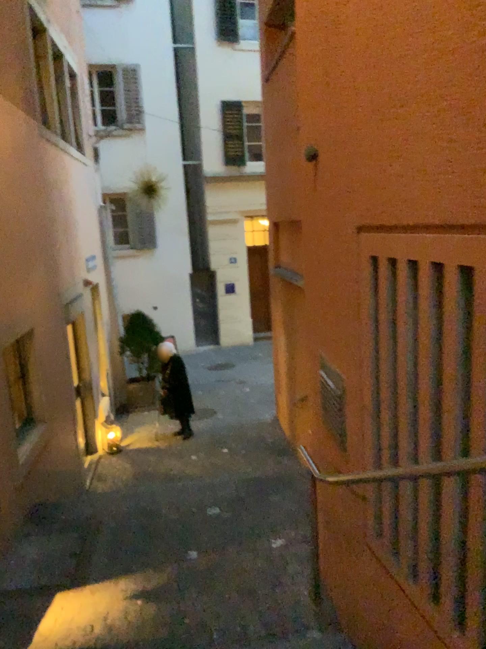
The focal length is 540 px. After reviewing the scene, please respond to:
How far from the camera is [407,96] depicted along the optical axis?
1630 mm

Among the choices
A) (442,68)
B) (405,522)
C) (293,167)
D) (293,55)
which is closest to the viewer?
(442,68)

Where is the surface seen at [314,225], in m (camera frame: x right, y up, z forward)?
(0.34, 0.44, 2.58)

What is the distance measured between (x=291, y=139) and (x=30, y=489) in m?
3.42

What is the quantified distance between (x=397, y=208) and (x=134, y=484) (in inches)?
152

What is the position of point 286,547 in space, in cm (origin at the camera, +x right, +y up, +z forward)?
(30, -155, 364)

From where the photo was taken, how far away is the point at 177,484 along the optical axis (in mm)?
4742

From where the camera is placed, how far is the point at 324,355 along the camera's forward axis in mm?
2643

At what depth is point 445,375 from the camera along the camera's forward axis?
158 centimetres

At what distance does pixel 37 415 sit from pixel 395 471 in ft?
13.0

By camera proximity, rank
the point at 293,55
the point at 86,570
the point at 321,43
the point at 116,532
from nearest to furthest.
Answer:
1. the point at 321,43
2. the point at 293,55
3. the point at 86,570
4. the point at 116,532

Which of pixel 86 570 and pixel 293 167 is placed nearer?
pixel 293 167

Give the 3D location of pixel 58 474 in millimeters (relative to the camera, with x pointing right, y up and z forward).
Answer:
(-1635, -1393, 4812)

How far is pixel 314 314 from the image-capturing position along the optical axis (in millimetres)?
2777

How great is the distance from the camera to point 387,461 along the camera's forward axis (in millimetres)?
2041

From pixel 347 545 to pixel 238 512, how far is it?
1749mm

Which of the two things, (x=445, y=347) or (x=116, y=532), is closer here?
(x=445, y=347)

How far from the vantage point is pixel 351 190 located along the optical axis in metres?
2.07

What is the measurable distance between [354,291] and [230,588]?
212cm

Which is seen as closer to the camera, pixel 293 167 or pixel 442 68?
pixel 442 68

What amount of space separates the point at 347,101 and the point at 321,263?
29.5 inches

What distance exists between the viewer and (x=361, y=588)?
239 cm

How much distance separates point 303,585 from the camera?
3225mm
